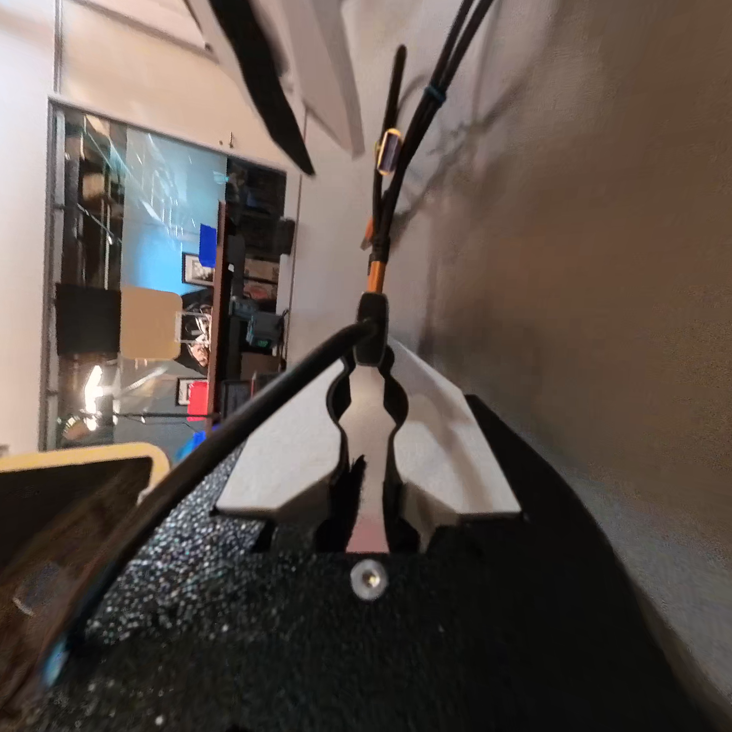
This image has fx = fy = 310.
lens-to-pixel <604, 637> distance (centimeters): 5
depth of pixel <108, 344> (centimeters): 138
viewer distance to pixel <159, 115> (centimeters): 319
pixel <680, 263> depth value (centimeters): 7
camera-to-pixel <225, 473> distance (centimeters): 7
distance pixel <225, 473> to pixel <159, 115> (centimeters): 459
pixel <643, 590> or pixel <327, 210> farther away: pixel <327, 210>
